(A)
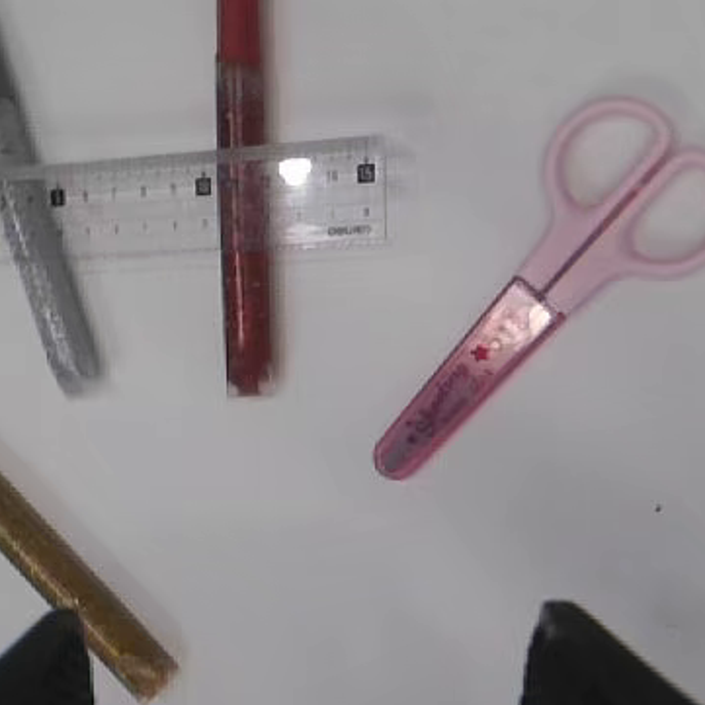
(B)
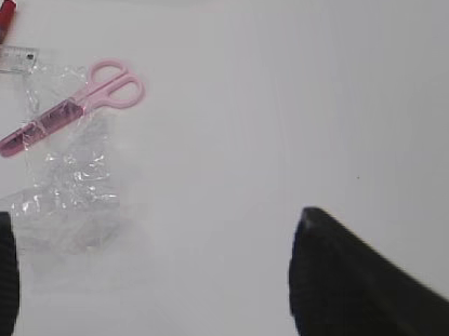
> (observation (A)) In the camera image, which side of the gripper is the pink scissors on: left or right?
right
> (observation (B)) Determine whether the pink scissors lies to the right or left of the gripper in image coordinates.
left
